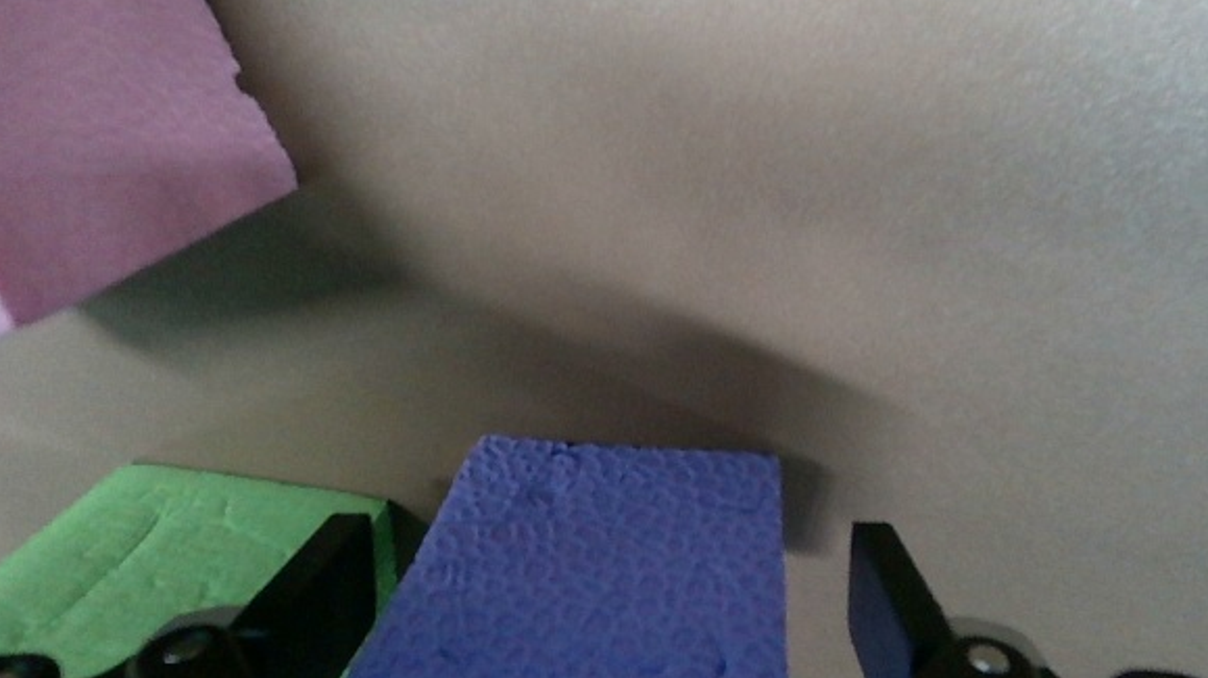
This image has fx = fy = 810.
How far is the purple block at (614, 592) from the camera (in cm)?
12.2
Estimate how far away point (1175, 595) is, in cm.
15.8
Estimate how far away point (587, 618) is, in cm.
11.7
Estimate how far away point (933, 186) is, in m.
0.134
